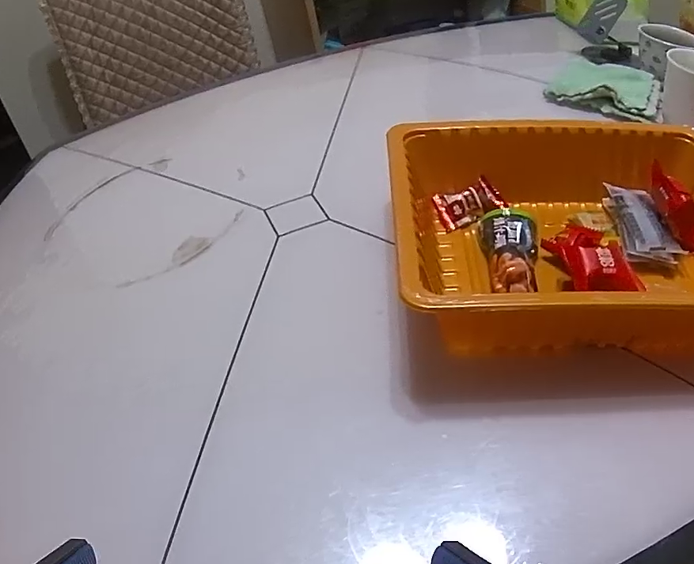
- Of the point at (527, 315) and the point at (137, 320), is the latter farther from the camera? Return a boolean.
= true
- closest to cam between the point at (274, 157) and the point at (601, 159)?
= point at (601, 159)
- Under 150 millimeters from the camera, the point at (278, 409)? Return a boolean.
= false
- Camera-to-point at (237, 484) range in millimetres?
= 320
